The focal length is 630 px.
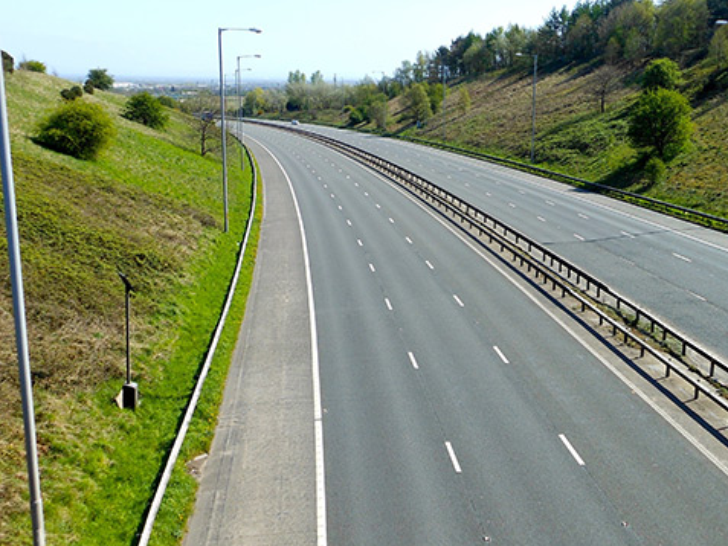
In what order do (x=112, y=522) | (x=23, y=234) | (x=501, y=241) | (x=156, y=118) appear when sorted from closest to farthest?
(x=112, y=522)
(x=23, y=234)
(x=501, y=241)
(x=156, y=118)

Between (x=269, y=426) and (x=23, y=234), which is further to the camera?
(x=23, y=234)

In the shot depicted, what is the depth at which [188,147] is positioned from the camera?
56952mm

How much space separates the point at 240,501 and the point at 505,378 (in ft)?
26.5

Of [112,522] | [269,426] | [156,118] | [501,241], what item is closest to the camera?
[112,522]

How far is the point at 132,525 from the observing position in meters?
12.4

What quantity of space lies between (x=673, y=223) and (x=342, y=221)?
776 inches

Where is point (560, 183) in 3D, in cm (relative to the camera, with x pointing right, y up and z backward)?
(1654, 752, -5191)

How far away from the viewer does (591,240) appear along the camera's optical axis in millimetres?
32393

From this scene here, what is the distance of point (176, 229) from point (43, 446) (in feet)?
56.9

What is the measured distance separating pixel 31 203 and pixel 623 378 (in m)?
21.0

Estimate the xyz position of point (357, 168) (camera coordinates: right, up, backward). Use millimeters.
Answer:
(-547, 10611, -63339)

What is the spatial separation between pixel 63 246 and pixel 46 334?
5.59 m

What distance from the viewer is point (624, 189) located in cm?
4668

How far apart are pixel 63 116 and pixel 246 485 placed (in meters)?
26.4

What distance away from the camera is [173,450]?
14145mm

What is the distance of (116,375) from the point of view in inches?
679

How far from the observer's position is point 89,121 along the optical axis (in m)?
32.9

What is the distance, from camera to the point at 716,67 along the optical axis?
66.5 metres

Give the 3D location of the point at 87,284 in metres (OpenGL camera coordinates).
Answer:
(-8.63, -0.30, -20.51)

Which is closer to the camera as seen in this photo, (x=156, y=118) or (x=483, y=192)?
(x=483, y=192)

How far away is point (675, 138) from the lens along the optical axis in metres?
46.4

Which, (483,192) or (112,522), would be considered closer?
(112,522)
